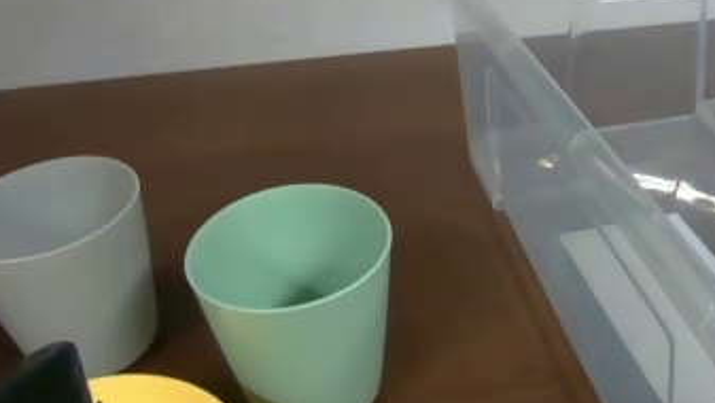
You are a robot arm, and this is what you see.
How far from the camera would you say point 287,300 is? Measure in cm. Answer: About 32.8 centimeters.
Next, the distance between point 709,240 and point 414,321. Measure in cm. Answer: It comes to 17.0 centimeters.
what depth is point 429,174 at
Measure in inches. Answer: Around 17.9 inches.
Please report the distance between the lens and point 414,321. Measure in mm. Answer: I'd estimate 348 millimeters.
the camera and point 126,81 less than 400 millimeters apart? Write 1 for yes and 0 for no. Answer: 0
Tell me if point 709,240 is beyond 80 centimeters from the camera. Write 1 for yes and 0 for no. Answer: 0
